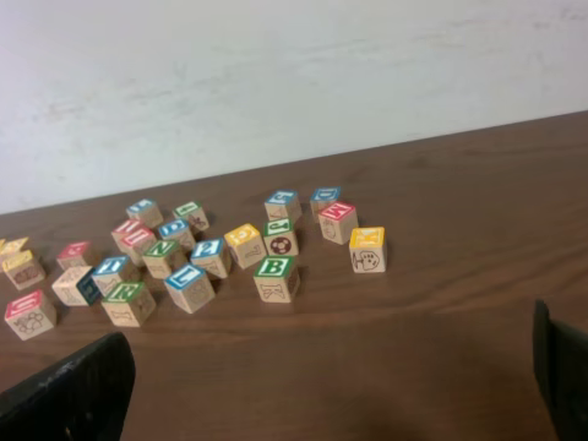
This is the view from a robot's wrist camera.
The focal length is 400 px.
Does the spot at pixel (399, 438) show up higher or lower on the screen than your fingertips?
lower
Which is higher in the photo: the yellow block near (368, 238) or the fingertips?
the yellow block near (368, 238)
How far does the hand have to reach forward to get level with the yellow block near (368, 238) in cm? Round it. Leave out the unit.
25
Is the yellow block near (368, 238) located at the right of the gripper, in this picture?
yes
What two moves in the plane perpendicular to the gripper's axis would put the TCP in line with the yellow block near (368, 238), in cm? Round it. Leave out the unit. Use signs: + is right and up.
(4, -10)
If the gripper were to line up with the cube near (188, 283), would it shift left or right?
left
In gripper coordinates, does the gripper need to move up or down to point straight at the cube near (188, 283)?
down
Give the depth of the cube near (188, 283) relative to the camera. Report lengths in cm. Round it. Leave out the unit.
36
